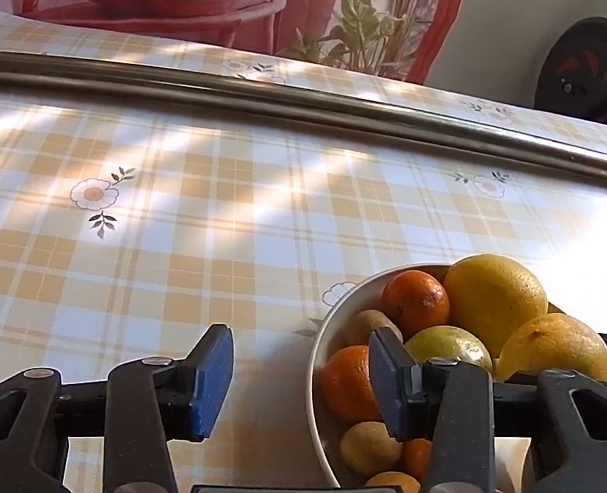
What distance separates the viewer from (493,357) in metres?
0.278

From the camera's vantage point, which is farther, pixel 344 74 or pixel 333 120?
pixel 344 74

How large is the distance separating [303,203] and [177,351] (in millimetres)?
153

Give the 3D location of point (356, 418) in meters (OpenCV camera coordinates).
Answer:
(0.024, 0.077, 0.233)

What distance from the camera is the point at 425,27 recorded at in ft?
3.481

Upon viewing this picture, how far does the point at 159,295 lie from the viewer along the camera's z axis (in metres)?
0.284

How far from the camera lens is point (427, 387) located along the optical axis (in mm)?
106

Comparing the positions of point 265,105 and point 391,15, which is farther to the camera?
point 391,15

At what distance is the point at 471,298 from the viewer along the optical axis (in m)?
0.281

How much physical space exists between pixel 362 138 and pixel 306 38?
53.6cm

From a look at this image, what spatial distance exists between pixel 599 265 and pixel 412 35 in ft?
2.630

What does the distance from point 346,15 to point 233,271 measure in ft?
2.510

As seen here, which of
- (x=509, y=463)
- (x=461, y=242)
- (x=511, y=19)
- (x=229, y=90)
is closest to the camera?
(x=509, y=463)

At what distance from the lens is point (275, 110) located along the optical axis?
0.434 metres

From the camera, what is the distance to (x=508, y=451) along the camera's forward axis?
25.2 centimetres

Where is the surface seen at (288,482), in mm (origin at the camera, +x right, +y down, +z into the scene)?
(-6, 106, 225)

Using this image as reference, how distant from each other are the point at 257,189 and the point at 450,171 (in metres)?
0.183

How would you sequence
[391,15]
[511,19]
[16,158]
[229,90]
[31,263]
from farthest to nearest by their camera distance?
[511,19]
[391,15]
[229,90]
[16,158]
[31,263]

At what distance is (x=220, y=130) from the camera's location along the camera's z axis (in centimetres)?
41.6

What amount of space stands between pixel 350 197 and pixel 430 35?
0.874 m

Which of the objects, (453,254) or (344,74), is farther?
(344,74)

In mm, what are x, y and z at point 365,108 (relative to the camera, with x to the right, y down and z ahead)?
(53, -118, 448)

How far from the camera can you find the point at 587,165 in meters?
0.507
